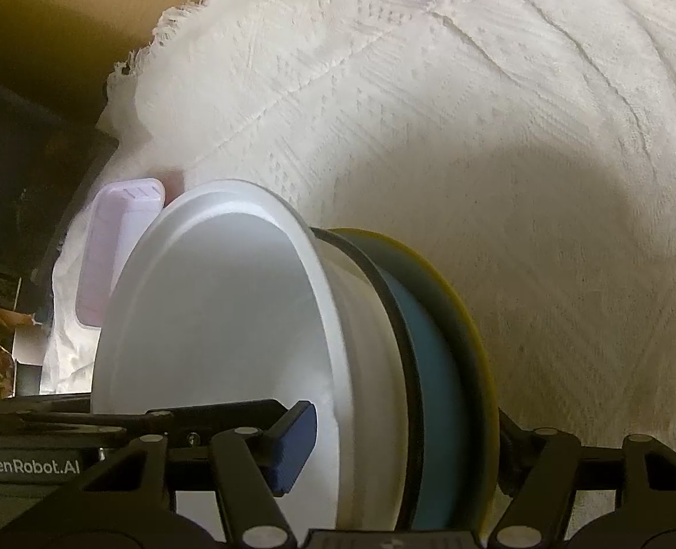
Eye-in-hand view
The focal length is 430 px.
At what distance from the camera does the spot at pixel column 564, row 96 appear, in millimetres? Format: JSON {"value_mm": 176}
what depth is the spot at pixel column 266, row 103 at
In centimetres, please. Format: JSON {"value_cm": 37.0}
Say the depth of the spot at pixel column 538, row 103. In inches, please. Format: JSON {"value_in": 7.3}
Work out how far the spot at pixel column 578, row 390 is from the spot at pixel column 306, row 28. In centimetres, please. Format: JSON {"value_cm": 35.4}
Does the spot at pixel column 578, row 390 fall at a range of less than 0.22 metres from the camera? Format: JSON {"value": true}
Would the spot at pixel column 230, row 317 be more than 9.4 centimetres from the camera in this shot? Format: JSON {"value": true}
